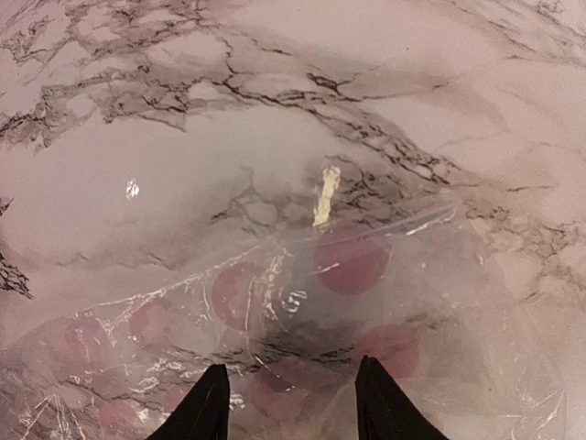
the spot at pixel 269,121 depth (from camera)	122 mm
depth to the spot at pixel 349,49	122 mm
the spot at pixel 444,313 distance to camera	105 mm
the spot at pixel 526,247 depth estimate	103 mm
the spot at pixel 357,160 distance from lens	116 mm
